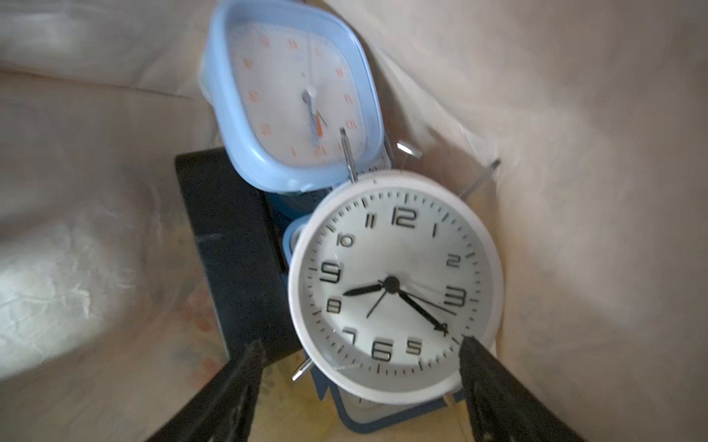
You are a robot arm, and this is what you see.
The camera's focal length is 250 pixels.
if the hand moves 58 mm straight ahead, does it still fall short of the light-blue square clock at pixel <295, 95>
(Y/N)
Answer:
Y
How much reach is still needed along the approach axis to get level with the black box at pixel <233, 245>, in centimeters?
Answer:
roughly 7.4 cm
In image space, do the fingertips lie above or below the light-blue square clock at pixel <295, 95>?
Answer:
below
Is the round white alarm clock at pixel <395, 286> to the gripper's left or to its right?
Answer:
right
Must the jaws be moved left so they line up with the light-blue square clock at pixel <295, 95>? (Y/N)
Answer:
Y
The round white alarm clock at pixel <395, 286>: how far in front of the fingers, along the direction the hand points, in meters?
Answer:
roughly 0.035 m
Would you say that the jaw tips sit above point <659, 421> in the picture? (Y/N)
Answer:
Y
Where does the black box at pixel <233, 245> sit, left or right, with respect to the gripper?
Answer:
left
